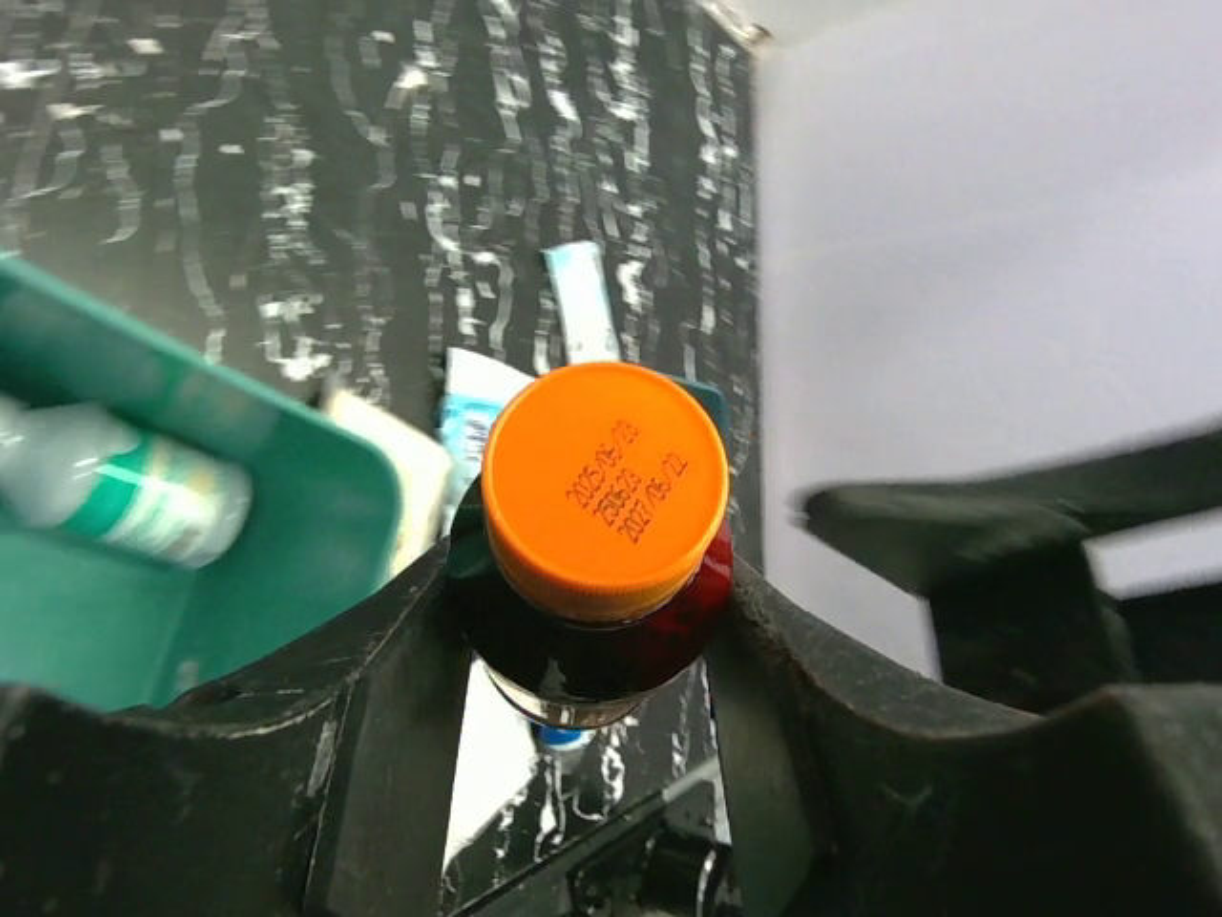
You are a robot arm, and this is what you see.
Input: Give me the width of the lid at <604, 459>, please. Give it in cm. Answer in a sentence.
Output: The lid at <604, 459> is approximately 2.7 centimetres in width.
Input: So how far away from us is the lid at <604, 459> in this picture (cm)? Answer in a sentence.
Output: The range from the camera to the lid at <604, 459> is 8.3 centimetres.
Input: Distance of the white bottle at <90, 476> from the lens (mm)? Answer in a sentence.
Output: The z-distance from the camera to the white bottle at <90, 476> is 253 millimetres.
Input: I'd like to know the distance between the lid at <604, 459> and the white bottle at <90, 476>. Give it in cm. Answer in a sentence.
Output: The real-world distance between the lid at <604, 459> and the white bottle at <90, 476> is approximately 24.4 centimetres.
